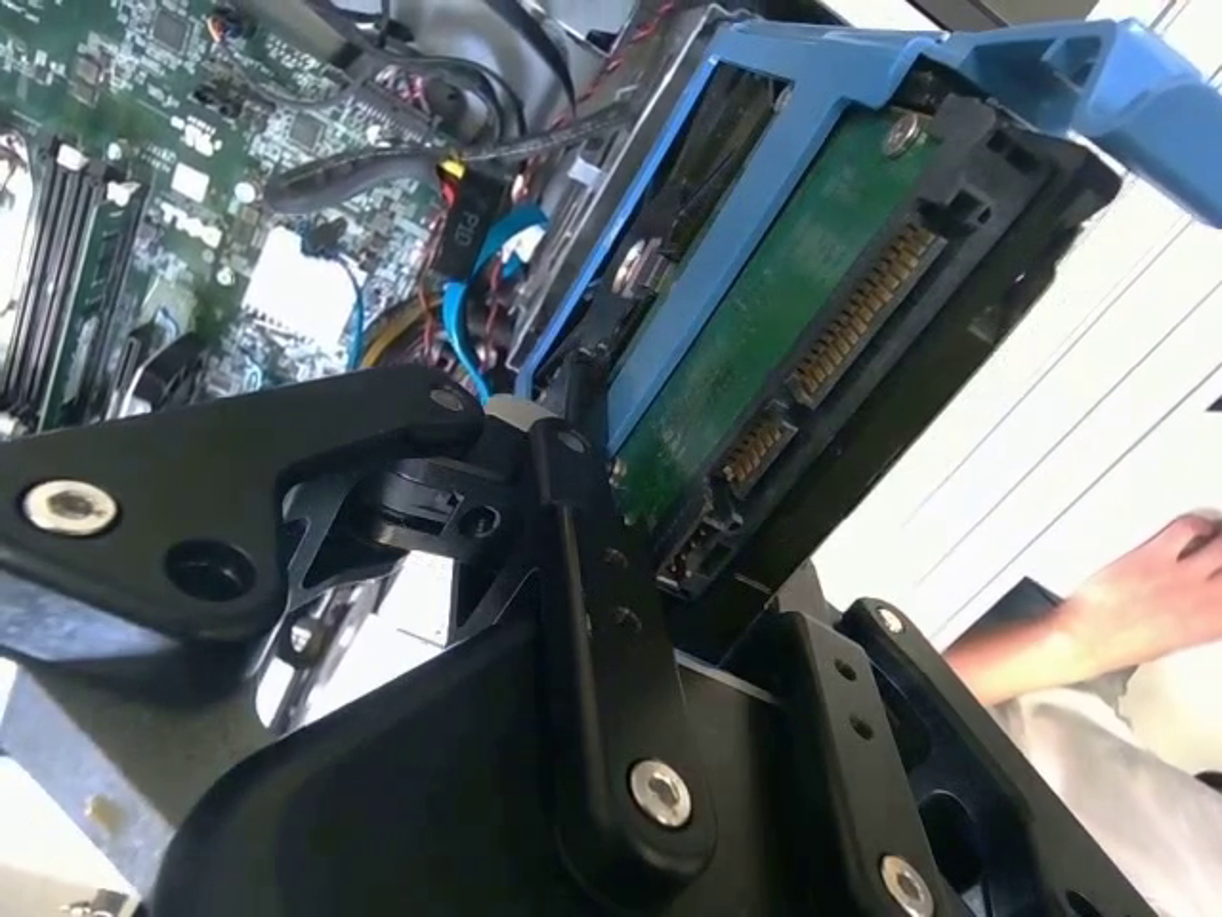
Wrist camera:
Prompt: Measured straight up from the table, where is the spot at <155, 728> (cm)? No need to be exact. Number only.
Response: 30

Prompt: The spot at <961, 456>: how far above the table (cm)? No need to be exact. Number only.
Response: 0

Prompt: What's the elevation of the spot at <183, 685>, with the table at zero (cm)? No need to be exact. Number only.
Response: 30

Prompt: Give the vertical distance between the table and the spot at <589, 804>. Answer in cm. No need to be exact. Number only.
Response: 31

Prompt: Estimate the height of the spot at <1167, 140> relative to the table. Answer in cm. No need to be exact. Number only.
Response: 27

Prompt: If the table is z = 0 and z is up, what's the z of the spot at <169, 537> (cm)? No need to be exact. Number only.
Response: 29

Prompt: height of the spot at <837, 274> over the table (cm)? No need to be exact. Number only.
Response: 25

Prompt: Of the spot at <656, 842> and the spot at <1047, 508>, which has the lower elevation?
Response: spot at <1047, 508>

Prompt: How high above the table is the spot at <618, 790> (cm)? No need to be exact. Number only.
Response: 31

